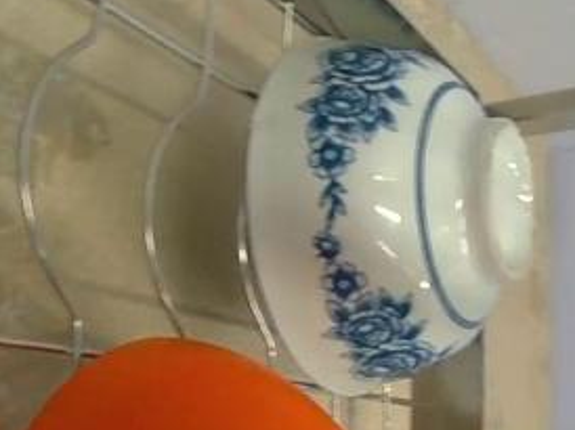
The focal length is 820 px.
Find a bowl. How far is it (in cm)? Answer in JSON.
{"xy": [387, 189], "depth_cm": 21.8}
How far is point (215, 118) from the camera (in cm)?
30.0
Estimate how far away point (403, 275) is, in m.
0.224
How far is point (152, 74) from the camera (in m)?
0.273
